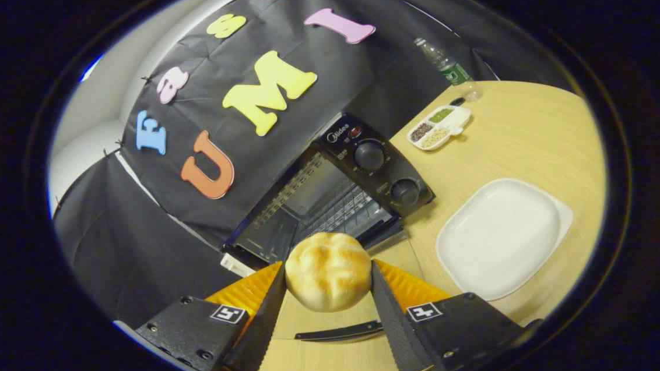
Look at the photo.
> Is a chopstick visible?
no
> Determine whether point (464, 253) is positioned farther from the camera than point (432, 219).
no
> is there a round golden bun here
yes
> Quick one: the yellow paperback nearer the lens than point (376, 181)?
I can't answer that: there isn't a yellow paperback in the photo.
